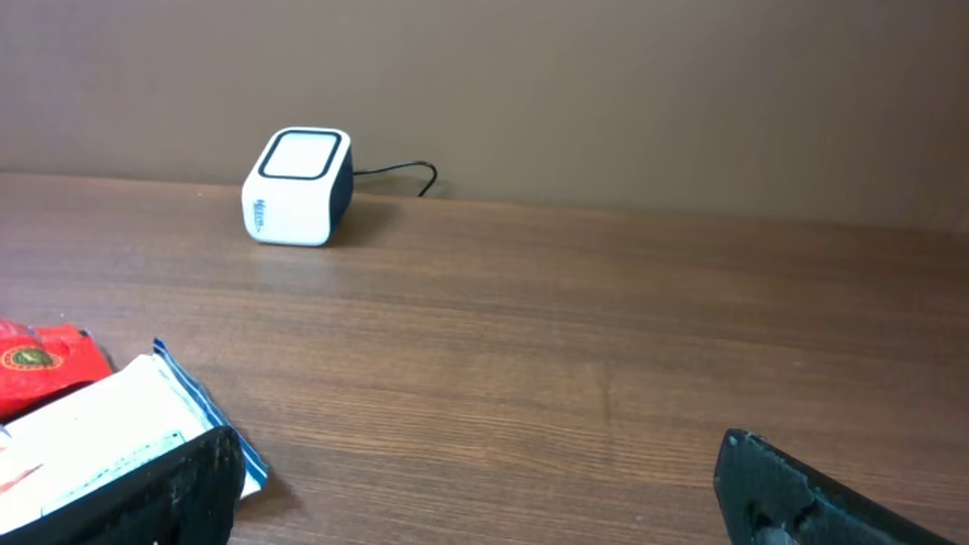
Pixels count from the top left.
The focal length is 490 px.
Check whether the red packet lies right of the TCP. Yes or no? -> No.
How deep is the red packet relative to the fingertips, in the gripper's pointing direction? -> 18.1 centimetres.
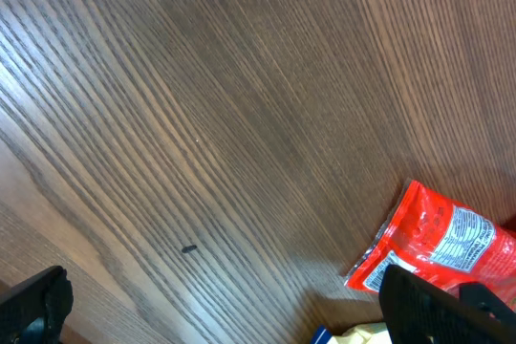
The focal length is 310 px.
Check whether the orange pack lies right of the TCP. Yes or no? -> Yes.
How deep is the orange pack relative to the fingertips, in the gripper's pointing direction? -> 12.1 centimetres.
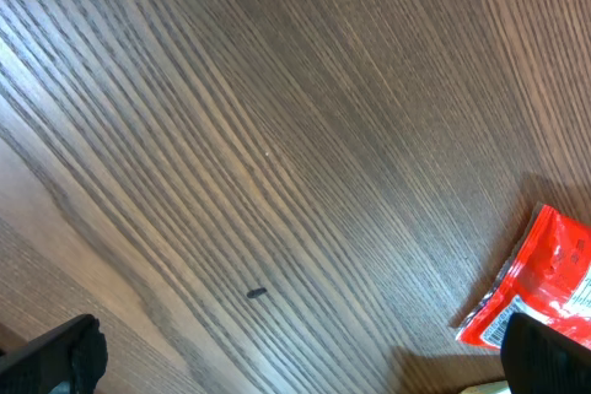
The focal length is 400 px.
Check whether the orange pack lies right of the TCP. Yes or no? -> Yes.
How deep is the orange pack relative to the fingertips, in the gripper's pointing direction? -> 12.1 centimetres.
